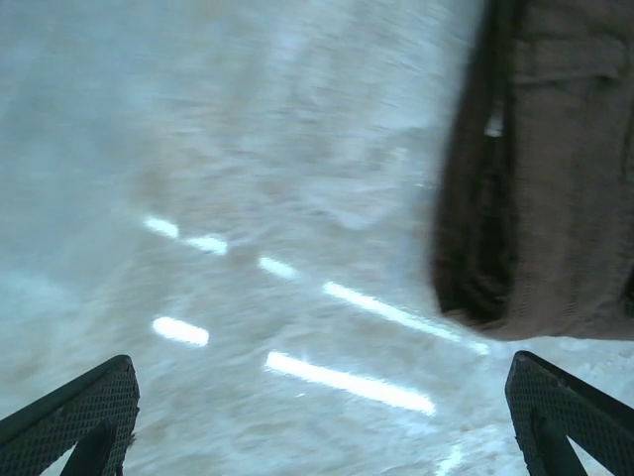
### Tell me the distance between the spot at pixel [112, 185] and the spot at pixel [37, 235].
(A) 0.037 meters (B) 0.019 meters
(A) 0.037 meters

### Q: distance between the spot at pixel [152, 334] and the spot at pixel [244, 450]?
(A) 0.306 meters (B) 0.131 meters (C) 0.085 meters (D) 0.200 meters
(C) 0.085 meters

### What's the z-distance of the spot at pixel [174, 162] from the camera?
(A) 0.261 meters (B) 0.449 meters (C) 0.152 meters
(C) 0.152 meters

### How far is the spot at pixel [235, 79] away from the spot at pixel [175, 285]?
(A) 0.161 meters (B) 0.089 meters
(B) 0.089 meters

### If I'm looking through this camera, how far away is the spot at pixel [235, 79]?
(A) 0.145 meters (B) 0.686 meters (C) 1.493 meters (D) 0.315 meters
(A) 0.145 meters

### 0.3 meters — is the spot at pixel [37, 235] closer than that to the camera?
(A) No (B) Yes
(B) Yes

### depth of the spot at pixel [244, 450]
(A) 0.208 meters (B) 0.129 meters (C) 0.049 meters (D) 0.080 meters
(A) 0.208 meters

